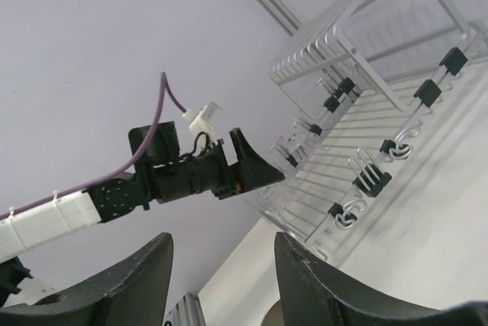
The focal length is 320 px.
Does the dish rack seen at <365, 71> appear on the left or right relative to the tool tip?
right
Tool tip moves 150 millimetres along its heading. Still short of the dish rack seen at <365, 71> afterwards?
yes
